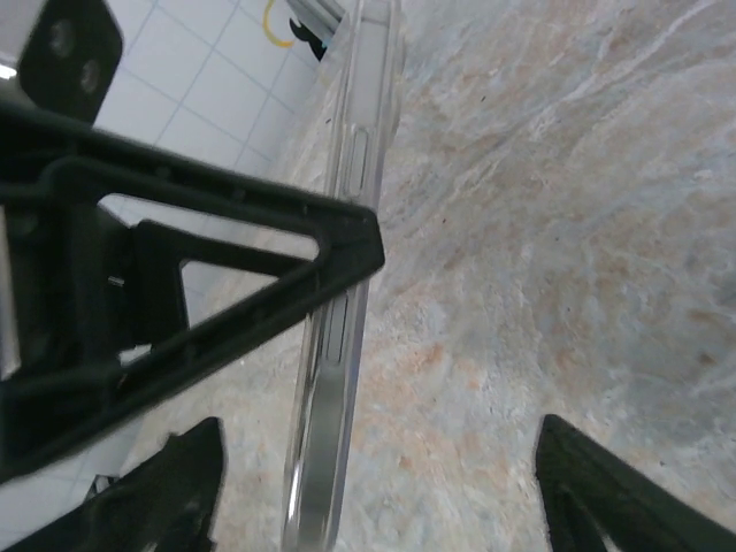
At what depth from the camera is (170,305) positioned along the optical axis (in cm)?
16.4

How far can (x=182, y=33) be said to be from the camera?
582 mm

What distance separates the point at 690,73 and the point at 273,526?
1.192 ft

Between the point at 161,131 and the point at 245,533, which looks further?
the point at 161,131

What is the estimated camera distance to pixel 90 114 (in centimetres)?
14.5

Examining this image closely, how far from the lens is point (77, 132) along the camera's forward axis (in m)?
0.080

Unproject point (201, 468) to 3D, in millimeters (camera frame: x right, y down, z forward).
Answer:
(-31, 35, 82)

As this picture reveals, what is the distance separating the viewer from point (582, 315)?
211 millimetres

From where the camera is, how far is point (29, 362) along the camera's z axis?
0.073 metres

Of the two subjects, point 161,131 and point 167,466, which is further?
point 161,131

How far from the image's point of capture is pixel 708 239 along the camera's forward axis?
0.184m

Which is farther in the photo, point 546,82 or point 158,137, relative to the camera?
point 158,137

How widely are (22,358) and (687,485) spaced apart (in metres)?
0.199

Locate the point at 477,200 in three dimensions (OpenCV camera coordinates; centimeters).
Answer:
(6.8, -4.9, 29.2)

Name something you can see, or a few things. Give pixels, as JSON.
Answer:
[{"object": "clear phone case", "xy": [357, 173]}]

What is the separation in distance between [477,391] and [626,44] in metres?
0.215

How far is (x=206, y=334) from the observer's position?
8.5cm
